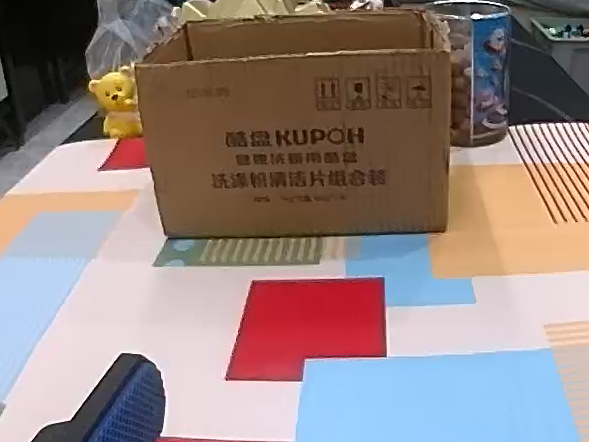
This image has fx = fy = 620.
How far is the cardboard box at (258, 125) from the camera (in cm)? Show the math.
Actual size ≈ 22.9 cm
Edge pixels: (144, 129), (448, 119)
Apparent size = √((448 − 144)² + (129 − 119)²) = 304 px
Distance from the camera = focal length × actual size ÷ apparent size = 620 × 22.9 ÷ 304 = 46.7 cm
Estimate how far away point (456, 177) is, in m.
0.584
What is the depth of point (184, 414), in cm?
32.0
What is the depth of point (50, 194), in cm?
57.9
